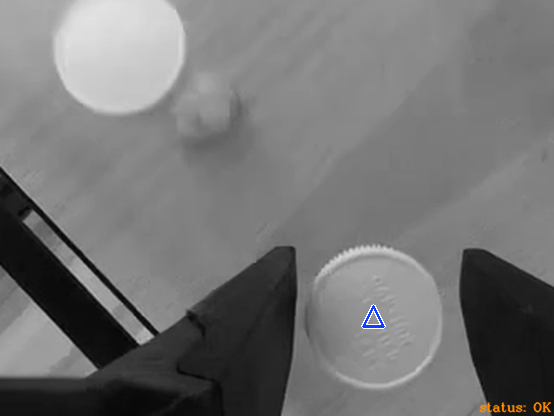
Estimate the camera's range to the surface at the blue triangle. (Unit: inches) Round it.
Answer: 4
